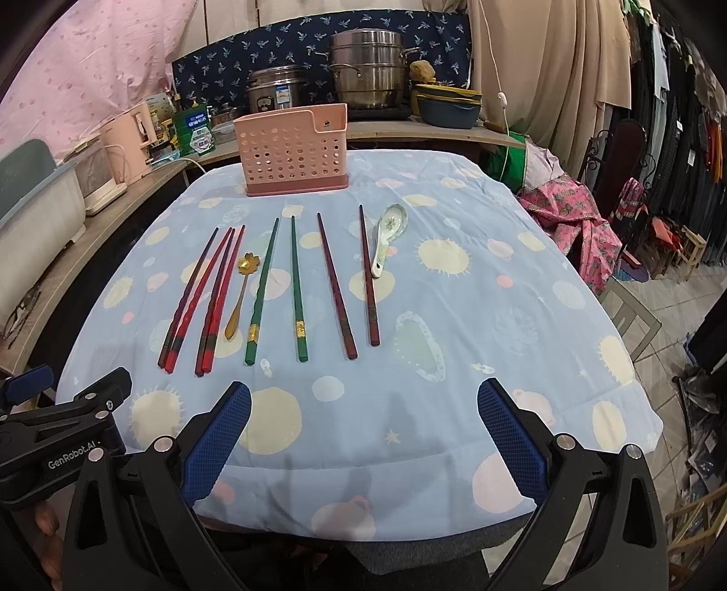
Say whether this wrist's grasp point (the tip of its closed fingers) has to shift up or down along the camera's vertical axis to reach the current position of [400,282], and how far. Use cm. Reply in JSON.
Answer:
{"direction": "up", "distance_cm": 6.0}

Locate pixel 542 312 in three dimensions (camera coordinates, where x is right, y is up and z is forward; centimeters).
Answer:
(18.5, -0.7, 25.3)

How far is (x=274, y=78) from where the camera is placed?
30.12 inches

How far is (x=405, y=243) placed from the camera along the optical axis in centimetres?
33.2

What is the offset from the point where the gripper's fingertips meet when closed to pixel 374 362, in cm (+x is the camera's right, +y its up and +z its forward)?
(0.6, -0.9, 9.4)

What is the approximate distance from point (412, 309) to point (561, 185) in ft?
3.168

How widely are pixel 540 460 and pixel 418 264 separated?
260 millimetres

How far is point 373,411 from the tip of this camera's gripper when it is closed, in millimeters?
75

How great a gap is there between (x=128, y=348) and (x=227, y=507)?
0.699 feet

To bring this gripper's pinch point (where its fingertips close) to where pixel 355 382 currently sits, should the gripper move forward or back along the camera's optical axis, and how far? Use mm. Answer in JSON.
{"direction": "forward", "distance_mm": 81}

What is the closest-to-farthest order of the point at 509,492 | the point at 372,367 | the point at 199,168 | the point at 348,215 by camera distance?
the point at 509,492, the point at 372,367, the point at 348,215, the point at 199,168

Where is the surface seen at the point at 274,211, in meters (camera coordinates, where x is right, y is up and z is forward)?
(-0.140, 0.144, 0.400)

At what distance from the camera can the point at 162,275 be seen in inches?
12.24

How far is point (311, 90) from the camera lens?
1.038 m

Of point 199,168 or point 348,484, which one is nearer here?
point 348,484

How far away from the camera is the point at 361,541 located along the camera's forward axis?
0.427ft

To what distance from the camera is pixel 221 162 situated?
2.352 feet

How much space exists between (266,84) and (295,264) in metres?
0.960

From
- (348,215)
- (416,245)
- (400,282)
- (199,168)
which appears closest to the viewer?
(400,282)

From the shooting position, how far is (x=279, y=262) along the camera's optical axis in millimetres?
315

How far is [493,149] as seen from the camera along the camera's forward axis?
848 mm

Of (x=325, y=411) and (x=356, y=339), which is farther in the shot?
(x=356, y=339)

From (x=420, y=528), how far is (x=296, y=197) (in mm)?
457

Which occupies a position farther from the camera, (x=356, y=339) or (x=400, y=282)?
(x=400, y=282)

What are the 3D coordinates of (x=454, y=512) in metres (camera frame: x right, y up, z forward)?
(0.058, -0.134, 0.140)

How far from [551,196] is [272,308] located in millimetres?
1002

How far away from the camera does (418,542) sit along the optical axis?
128mm
